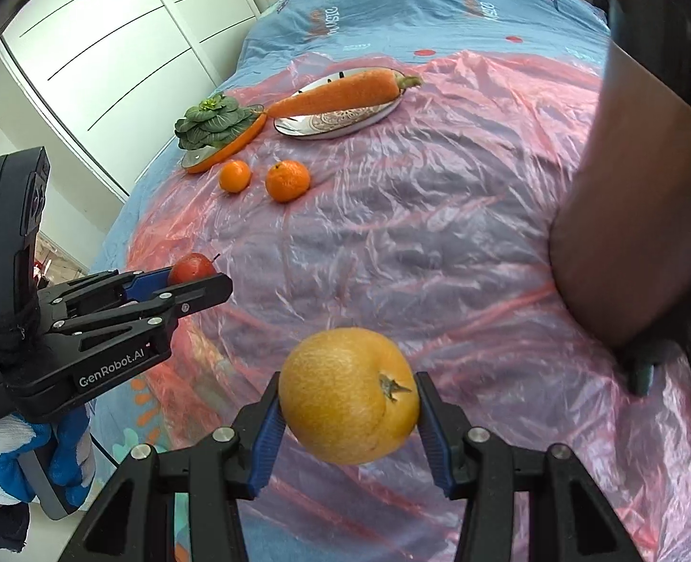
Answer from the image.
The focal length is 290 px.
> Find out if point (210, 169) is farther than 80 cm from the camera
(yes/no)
No.
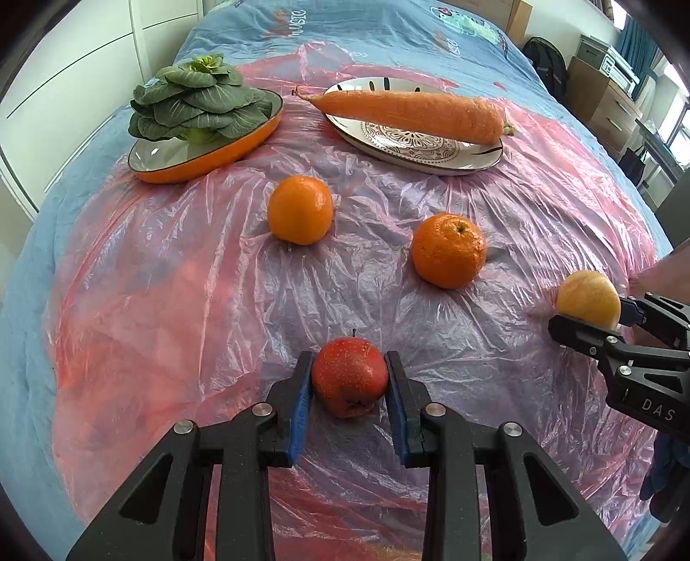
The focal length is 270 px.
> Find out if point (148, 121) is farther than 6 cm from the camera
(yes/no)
Yes.
